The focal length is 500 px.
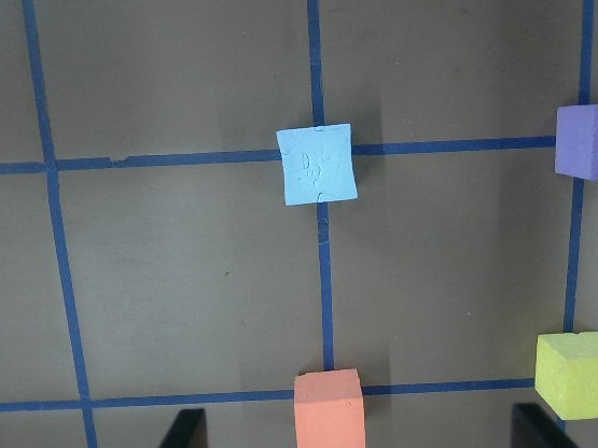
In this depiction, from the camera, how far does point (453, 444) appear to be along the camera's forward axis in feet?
1.652

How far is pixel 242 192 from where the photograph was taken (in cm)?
46.2

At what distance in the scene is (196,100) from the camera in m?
0.448

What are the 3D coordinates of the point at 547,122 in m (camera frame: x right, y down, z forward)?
(0.223, -0.091, 0.443)

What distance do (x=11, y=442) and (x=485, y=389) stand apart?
48.4 centimetres

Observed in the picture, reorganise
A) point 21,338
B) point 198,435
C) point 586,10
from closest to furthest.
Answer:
point 198,435, point 586,10, point 21,338

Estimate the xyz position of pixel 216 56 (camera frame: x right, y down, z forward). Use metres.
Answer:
(-0.072, -0.145, 0.441)

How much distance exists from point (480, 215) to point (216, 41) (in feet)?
0.928

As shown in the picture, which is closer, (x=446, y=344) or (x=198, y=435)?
(x=198, y=435)

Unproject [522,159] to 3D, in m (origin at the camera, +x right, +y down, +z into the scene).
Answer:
(0.202, -0.058, 0.449)

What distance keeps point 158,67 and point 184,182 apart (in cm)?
10.1

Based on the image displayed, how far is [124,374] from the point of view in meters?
0.498

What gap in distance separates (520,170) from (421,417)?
26.1cm

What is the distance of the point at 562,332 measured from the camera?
0.478m

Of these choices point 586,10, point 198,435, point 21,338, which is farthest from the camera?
point 21,338

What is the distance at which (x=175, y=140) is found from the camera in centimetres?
45.5

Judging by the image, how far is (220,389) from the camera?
49.8 centimetres

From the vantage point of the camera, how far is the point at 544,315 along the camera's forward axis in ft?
1.560

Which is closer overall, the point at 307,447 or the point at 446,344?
the point at 307,447

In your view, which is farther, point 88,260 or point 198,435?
point 88,260

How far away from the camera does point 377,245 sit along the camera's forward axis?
0.468 metres

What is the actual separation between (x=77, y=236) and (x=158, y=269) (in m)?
0.080

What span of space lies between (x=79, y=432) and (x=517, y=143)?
1.677ft
